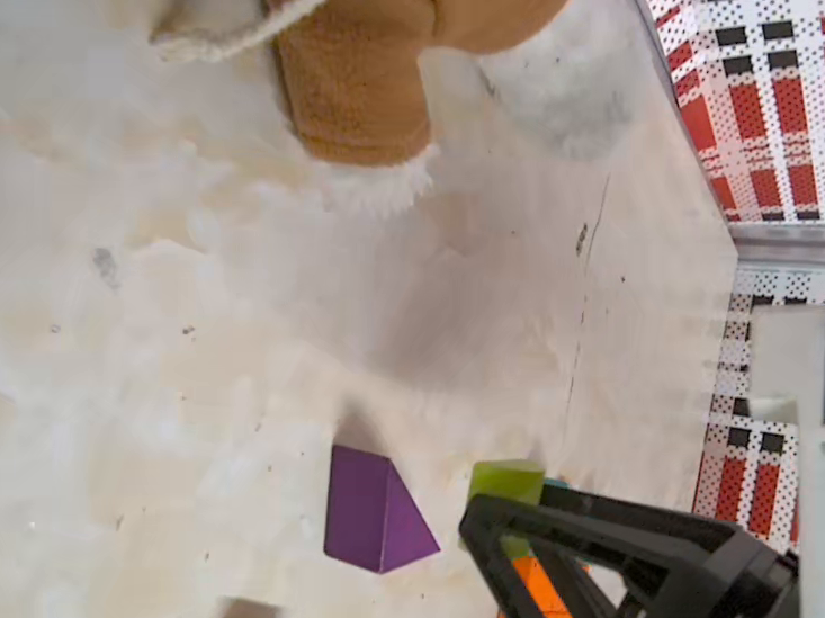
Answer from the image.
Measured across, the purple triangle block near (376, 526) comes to 1.4 inches.
